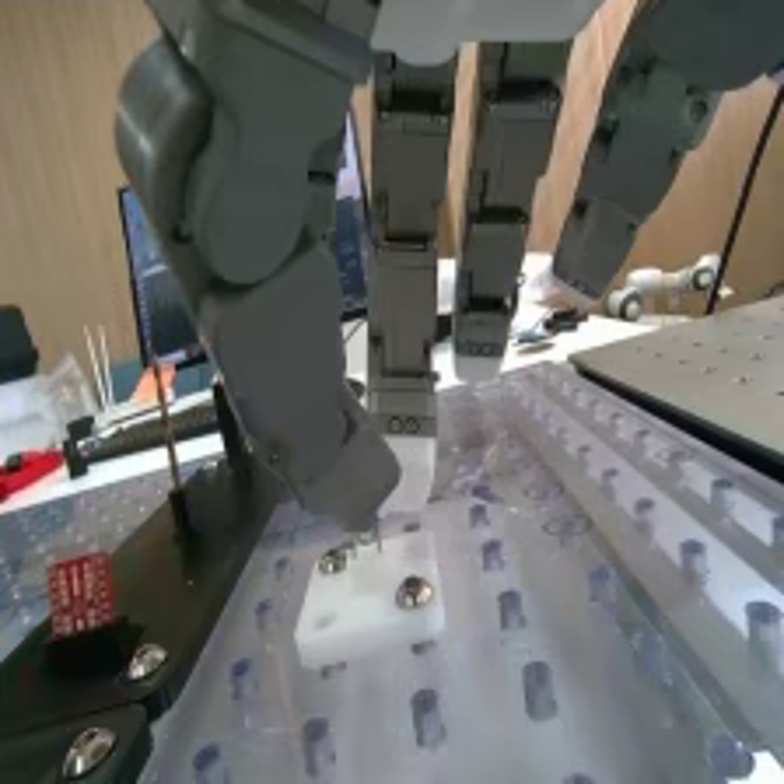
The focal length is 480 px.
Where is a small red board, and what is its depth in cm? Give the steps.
Pixel: (78, 589)
Edge pixels: (49, 598), (109, 592)
Apparent size = √((109 - 49)² + (598 - 592)²) = 60 px
Physical size ≈ 1.9 cm
Depth = focal length × physical size / apparent size = 480 × 1.9 / 60 = 15.2 cm
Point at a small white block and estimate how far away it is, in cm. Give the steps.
Pixel: (351, 614)
Edge pixels: (300, 618), (439, 580)
Apparent size = √((439 - 300)² + (618 - 580)²) = 144 px
Physical size ≈ 3.8 cm
Depth = focal length × physical size / apparent size = 480 × 3.8 / 144 = 12.7 cm
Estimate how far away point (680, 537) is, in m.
0.13
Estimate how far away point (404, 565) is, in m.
0.14
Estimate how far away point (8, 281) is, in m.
2.68
